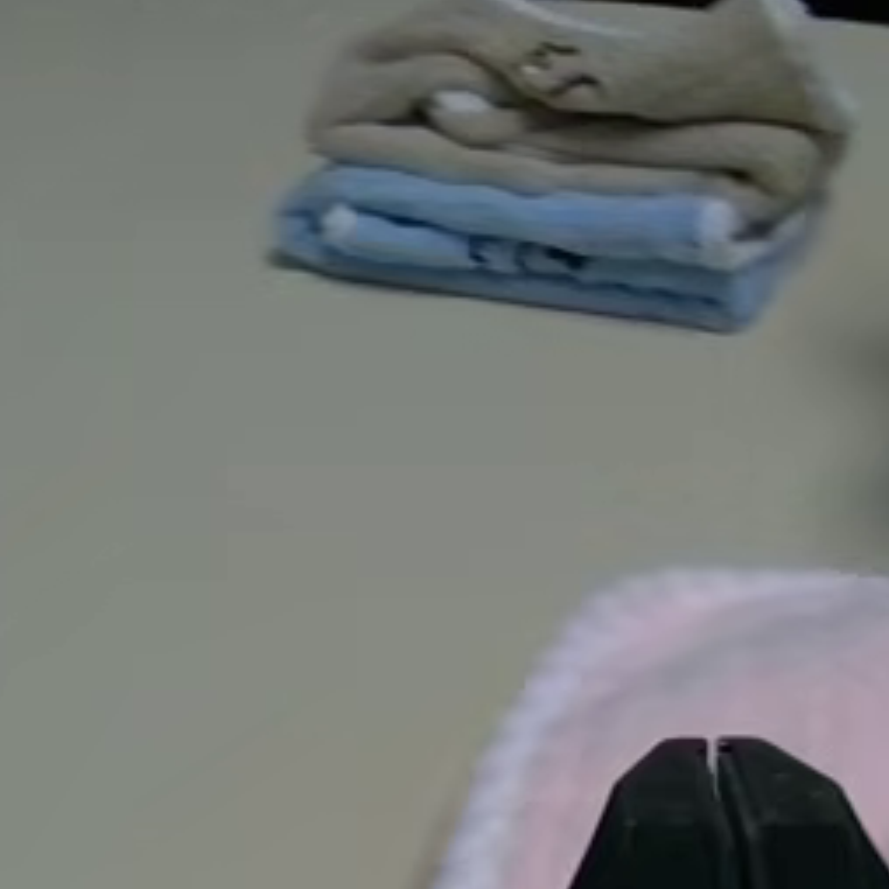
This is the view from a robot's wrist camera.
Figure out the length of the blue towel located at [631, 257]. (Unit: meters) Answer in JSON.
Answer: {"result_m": 0.167}
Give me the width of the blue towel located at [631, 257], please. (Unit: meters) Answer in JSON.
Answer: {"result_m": 0.034}
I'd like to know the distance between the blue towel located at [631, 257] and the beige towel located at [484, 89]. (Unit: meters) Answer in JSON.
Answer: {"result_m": 0.077}
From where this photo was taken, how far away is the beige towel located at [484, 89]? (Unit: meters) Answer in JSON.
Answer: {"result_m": 0.443}
